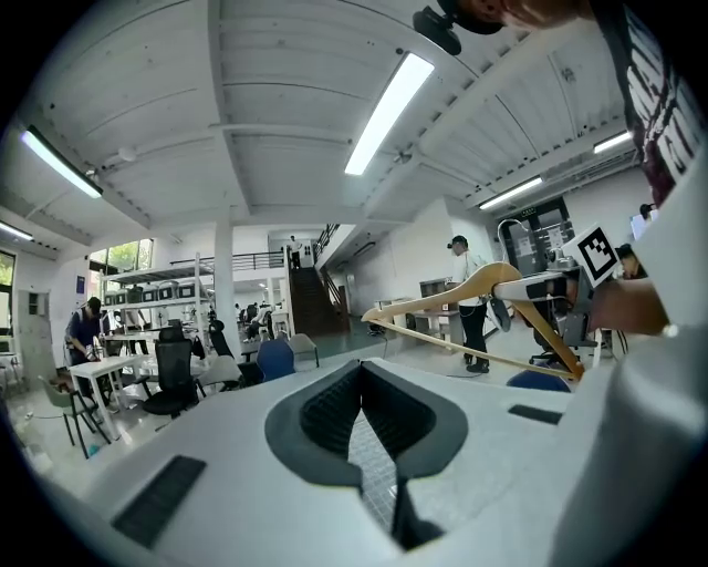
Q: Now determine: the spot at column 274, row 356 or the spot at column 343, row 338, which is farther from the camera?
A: the spot at column 343, row 338
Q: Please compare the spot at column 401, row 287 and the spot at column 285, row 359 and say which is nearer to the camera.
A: the spot at column 285, row 359
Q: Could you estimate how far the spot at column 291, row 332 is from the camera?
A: 4.03m
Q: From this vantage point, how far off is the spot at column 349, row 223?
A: 2.99m
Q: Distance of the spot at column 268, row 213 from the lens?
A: 2.42m
